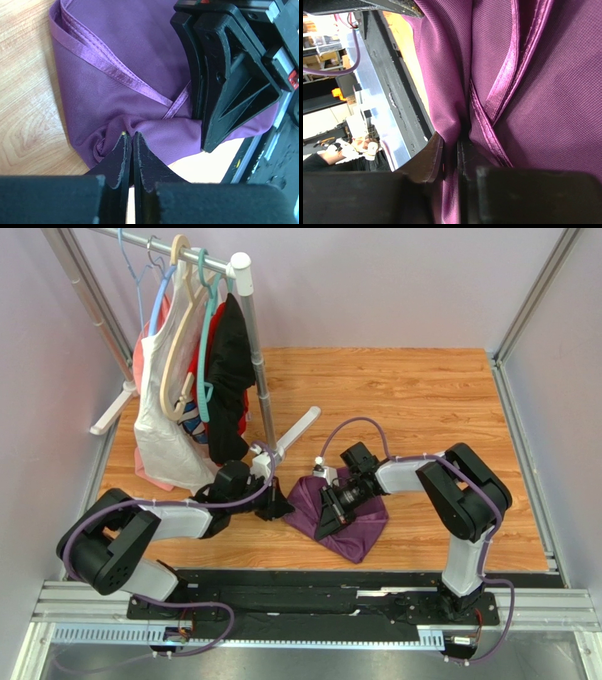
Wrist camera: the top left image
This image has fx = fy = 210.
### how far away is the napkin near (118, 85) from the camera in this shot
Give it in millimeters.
172

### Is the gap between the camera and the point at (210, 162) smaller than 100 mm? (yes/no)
no

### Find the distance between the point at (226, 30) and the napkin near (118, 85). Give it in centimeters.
8.6

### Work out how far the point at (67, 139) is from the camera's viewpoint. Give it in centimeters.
15.0

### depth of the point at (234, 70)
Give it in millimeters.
156

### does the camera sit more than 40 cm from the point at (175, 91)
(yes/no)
no

